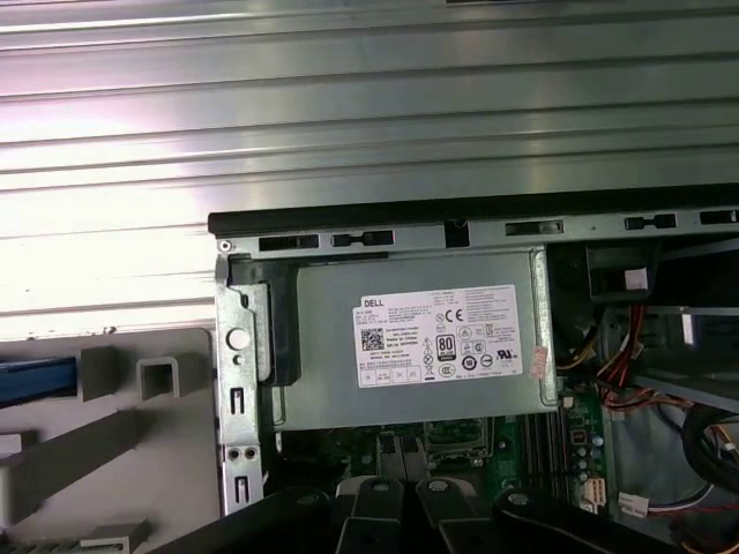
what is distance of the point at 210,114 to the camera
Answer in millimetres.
I'd say 380 millimetres.

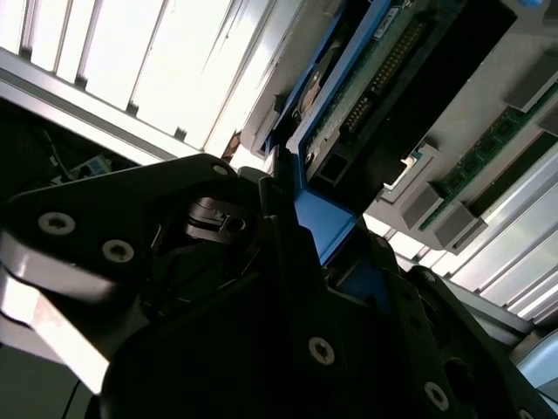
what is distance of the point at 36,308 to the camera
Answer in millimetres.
I'd say 65 millimetres.

